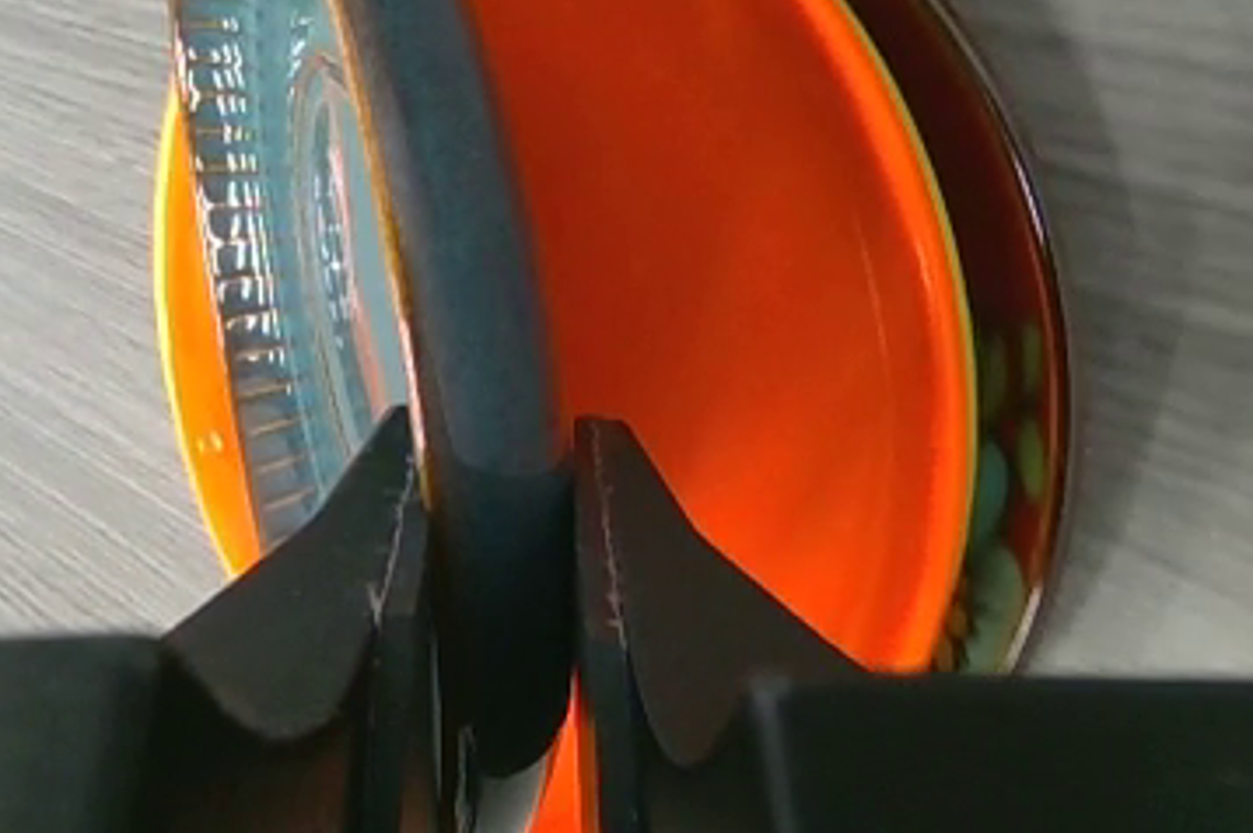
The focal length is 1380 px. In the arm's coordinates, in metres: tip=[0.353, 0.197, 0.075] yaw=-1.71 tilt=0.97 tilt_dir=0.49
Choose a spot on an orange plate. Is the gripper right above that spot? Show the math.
Orange plate: pixel (722, 173)
Where the gripper would land: (700, 391)
Error right in the image ≈ 0.004 m
Error up in the image ≈ 0.029 m
Image right, in the arm's axes = (cos(yaw), sin(yaw)) = (cos(-1.71), sin(-1.71)) = (-0.139, -0.990)
Image up, in the arm's axes = (-sin(yaw), cos(yaw)) = (0.990, -0.139)
Move = error right * image right + error up * image up = 0.004 * (-0.139, -0.990) + 0.029 * (0.990, -0.139) = (0.028, -0.008) m
New position = tip + move = (0.353, 0.197) + (0.028, -0.008) = (0.381, 0.189) m
Distance to move = sqrt(0.028^2 + (-0.008)^2) = 0.029 m
Lined up (within 0.02 m)? 0.029 >= 0.02, so no
